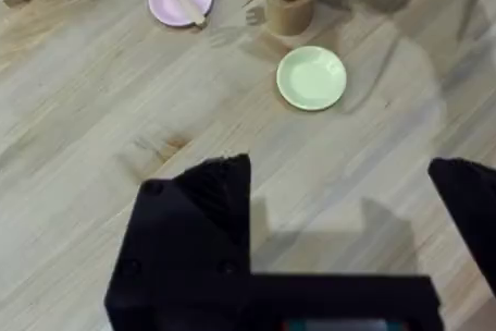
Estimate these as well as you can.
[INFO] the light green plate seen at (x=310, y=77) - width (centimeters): 7.9
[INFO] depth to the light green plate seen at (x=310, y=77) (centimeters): 46.0
